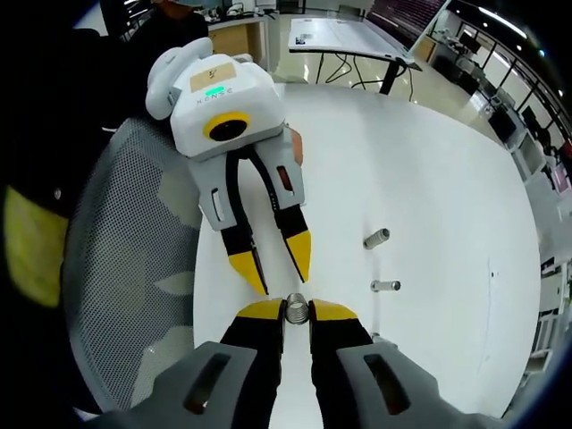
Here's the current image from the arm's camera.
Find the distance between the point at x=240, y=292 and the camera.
230 mm
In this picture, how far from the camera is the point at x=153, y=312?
184 mm
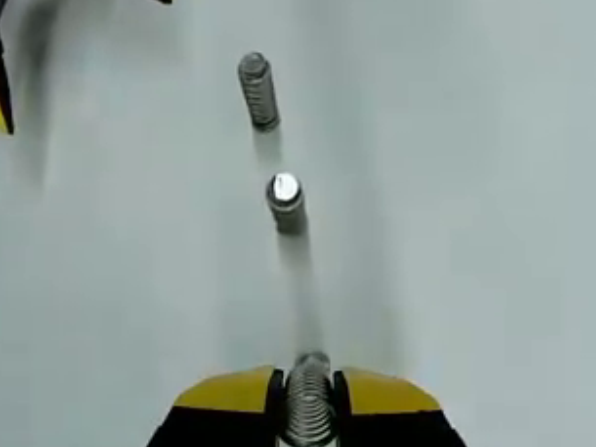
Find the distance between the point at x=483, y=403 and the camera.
192 mm
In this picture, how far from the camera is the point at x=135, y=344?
206 mm
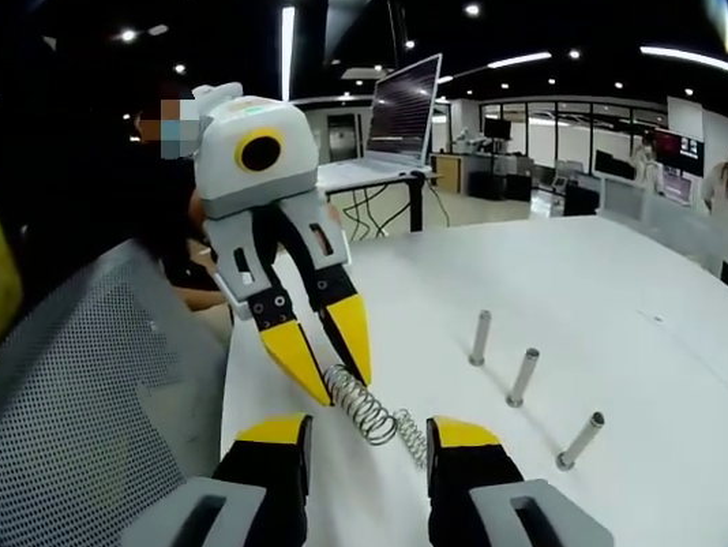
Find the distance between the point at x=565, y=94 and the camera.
3772 mm
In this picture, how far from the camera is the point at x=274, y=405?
232 mm
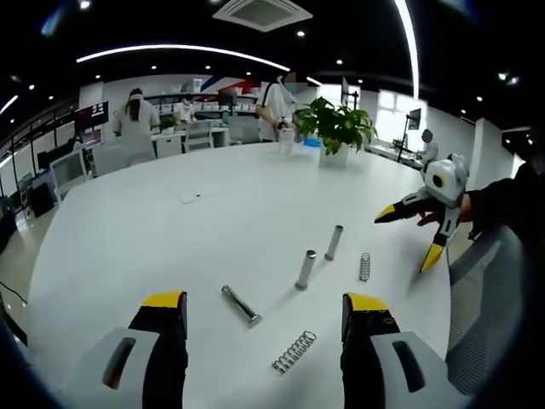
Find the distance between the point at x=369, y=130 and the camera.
681 mm
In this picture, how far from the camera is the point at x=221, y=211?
371 mm
